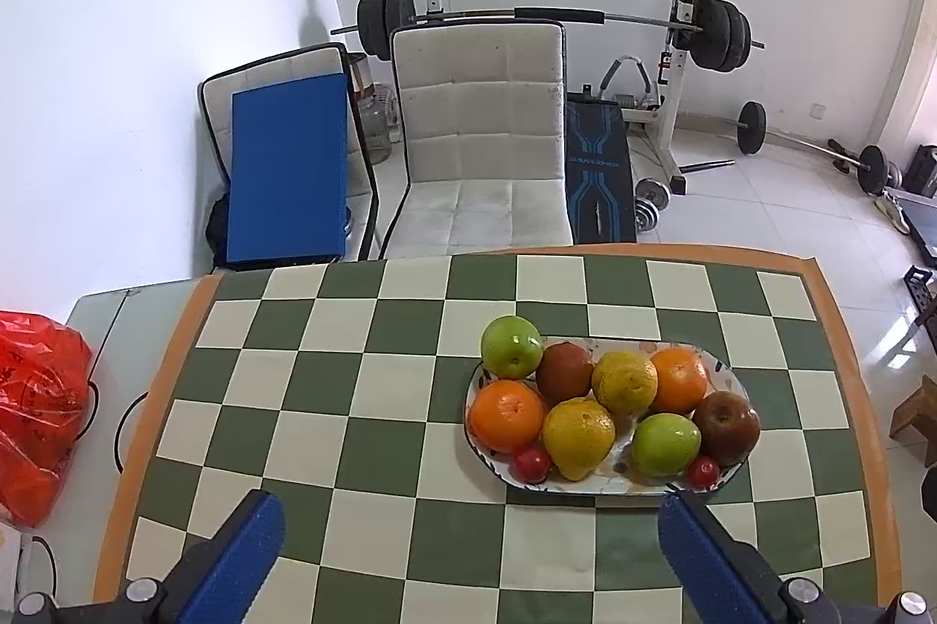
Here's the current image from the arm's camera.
Does the orange located at x=504, y=419 come in narrower than 3 centimetres? (Y/N) N
Is the lemon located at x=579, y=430 wider than 7 centimetres in width? (Y/N) N
If the lemon located at x=579, y=430 had to go to where the orange located at x=504, y=419 is, what would the move be in the camera's left/right, up/down and forward/back directions? 5.8 centimetres to the left; 0.6 centimetres up; 2.0 centimetres forward
